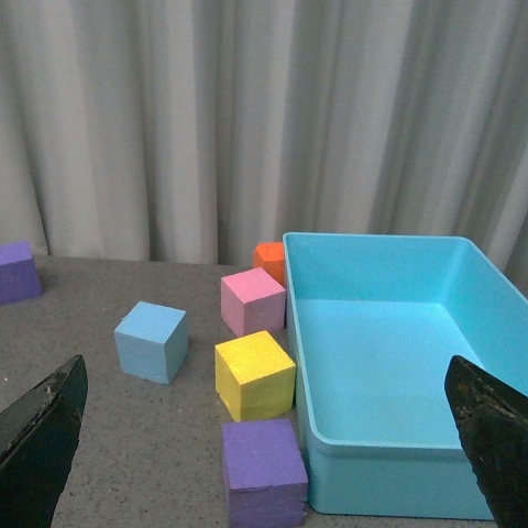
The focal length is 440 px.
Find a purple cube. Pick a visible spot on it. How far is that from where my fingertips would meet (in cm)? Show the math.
Where the fingertips would meet: pixel (256, 367), depth ≈ 10.0 cm
Purple cube: pixel (264, 470), depth ≈ 32.0 cm
Ahead = object depth − fingertip depth = 32.0 − 10.0 = 22.0 cm
Right of the fingertips ≈ 2.3 cm
Down from the fingertips ≈ 12.5 cm
Total distance = √(ahead² + right² + down²) = √(22.0² + 2.3² + 12.5²) = 25.4 cm
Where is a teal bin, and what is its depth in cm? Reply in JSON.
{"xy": [397, 370], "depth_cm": 49.7}
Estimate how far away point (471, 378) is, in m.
0.09
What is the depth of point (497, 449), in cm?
8.3
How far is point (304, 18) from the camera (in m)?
0.55
